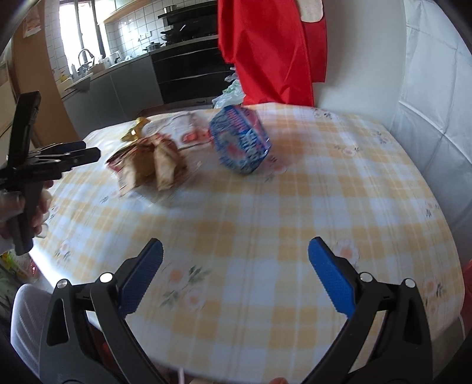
Question: Give a pixel on the table, and its distance along the optical axis in inches.
Answer: (295, 207), 9.7 in

Question: Planning a pinch grasp: is the blue-and-red packet narrower than the 5 in finger gap?
Answer: yes

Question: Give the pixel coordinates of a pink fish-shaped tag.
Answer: I can't spot any pink fish-shaped tag.

Question: Give a pixel on a brown packet, and its distance along the optical axis in inches.
Answer: (153, 165), 10.9 in

